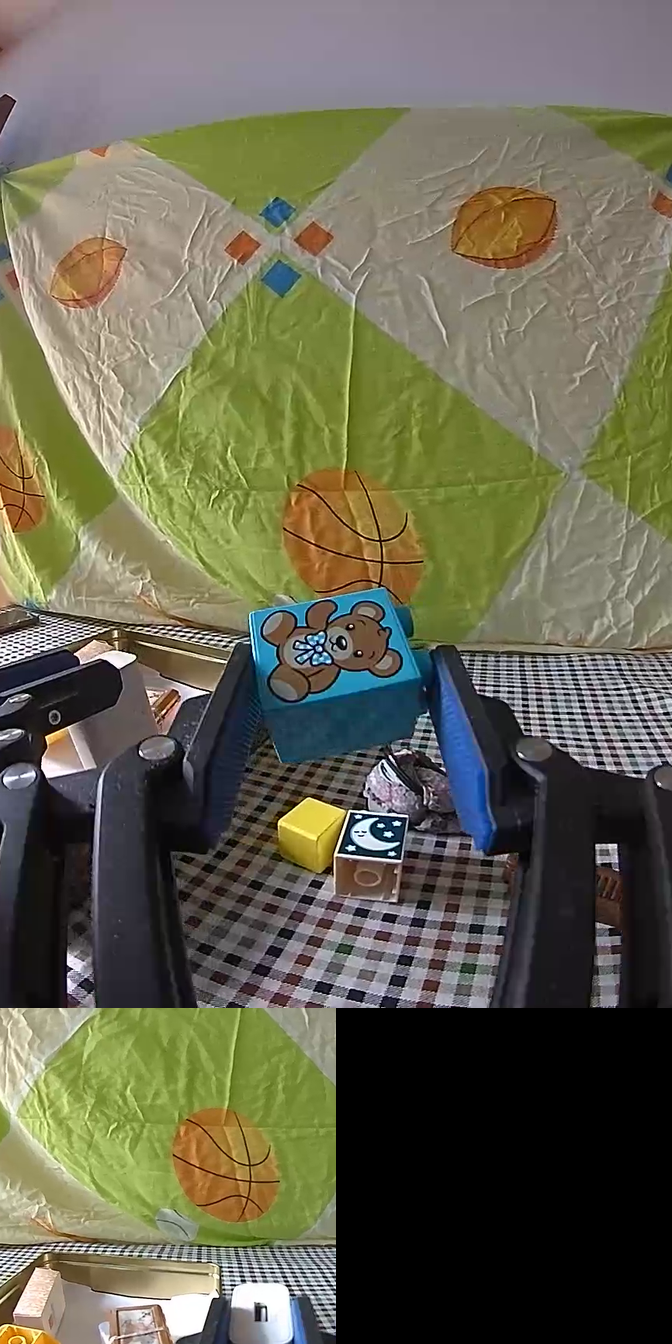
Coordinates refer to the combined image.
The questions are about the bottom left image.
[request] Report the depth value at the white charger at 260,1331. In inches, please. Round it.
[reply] roughly 4 in
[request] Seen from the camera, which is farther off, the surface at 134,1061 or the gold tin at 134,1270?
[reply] the surface at 134,1061
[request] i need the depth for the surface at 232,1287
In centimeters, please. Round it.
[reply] roughly 39 cm
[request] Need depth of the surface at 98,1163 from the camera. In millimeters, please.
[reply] roughly 482 mm
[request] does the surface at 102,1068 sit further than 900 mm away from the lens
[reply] no
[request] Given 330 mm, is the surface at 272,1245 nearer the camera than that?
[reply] no
